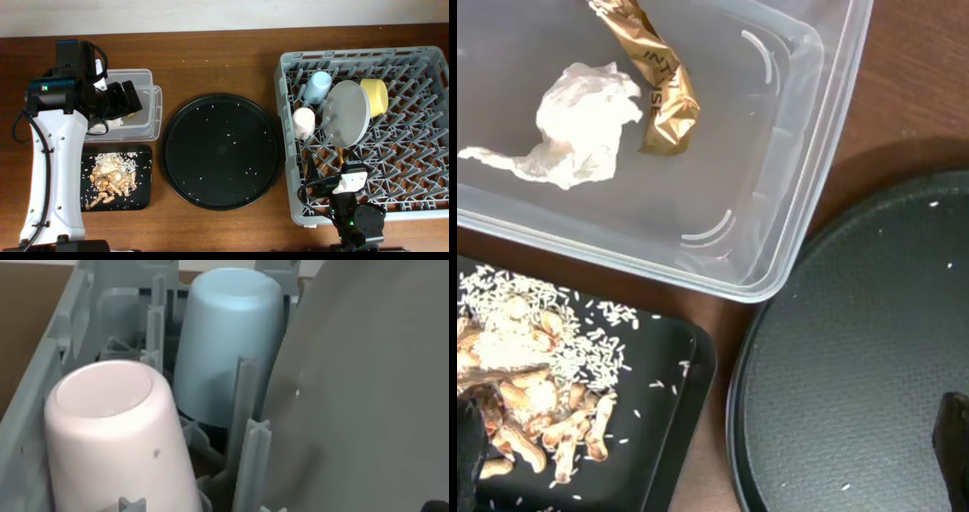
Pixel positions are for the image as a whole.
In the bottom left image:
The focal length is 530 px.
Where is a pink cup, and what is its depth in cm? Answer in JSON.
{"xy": [121, 462], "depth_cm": 22.2}
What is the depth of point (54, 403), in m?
0.235
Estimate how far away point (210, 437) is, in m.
0.344
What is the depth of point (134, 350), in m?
0.445
